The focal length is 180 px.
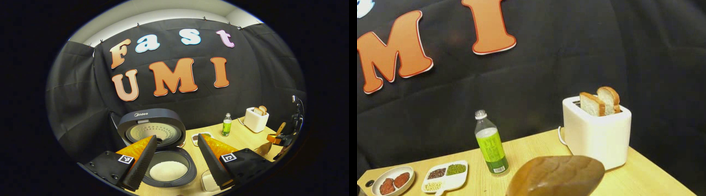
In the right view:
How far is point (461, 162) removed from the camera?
1.678ft

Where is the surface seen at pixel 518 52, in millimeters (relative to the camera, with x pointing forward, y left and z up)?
(614, 42, 189)

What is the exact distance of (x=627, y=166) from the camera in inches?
14.09

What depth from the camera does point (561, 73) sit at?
66.0 centimetres

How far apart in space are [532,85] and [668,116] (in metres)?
0.543

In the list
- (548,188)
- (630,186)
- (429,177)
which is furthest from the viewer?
(429,177)

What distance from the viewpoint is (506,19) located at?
57.9 cm

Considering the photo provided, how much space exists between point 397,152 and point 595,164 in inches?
33.05

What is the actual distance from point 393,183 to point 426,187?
0.577 feet

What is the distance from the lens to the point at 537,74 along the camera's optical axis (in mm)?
645

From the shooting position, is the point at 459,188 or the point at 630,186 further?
the point at 459,188

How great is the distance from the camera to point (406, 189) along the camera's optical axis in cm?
38.4

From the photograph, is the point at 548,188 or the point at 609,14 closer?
the point at 548,188

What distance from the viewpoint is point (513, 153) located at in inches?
21.32

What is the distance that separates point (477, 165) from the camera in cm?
50.2

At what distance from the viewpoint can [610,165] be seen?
1.137 feet

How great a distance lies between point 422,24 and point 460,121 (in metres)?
0.462

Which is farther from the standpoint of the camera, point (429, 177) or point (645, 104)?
point (645, 104)

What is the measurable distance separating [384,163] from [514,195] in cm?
92.2

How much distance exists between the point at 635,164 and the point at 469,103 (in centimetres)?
58.0

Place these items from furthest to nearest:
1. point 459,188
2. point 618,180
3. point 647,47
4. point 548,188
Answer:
point 647,47 > point 459,188 > point 618,180 > point 548,188

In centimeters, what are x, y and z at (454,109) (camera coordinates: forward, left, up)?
(61.0, 28.9, -4.2)

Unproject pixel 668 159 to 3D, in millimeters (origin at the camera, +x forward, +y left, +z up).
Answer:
(502, -557, -243)
